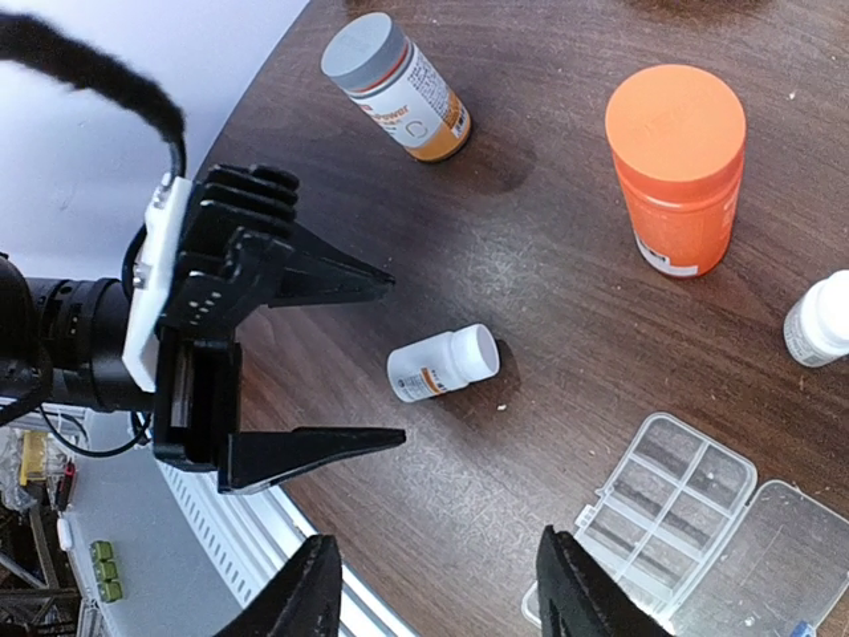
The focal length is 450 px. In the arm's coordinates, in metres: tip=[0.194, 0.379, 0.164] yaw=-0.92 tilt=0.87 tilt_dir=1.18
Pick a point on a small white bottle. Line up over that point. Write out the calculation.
Small white bottle: pixel (446, 361)
Going straight down, the gripper lands at: (584, 491)
Error right in the picture ≈ -0.062 m
Error up in the picture ≈ 0.074 m
Picture right, in the arm's axes = (cos(yaw), sin(yaw)) = (cos(-0.92), sin(-0.92)) = (0.606, -0.796)
Picture up, in the arm's axes = (-sin(yaw), cos(yaw)) = (0.796, 0.606)
Move = error right × picture right + error up × picture up = -0.062 × (0.606, -0.796) + 0.074 × (0.796, 0.606) = (0.021, 0.094) m
Target = tip + move = (0.194, 0.379) + (0.021, 0.094) = (0.215, 0.473) m
Length of the move = √(0.021² + 0.094²) = 0.096 m
Lined up before moving (within 0.02 m)? 0.096 ≥ 0.02, so no
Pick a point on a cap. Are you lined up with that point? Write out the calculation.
Cap: pixel (366, 49)
Going straight down, the gripper lands at: (584, 491)
Error right in the picture ≈ -0.062 m
Error up in the picture ≈ 0.234 m
Picture right, in the arm's axes = (cos(yaw), sin(yaw)) = (cos(-0.92), sin(-0.92)) = (0.606, -0.796)
Picture up, in the arm's axes = (-sin(yaw), cos(yaw)) = (0.796, 0.606)
Move = error right × picture right + error up × picture up = -0.062 × (0.606, -0.796) + 0.234 × (0.796, 0.606) = (0.149, 0.191) m
Target = tip + move = (0.194, 0.379) + (0.149, 0.191) = (0.343, 0.570) m
Length of the move = √(0.149² + 0.191²) = 0.242 m
Lined up (within 0.02 m)? 0.242 ≥ 0.02, so no
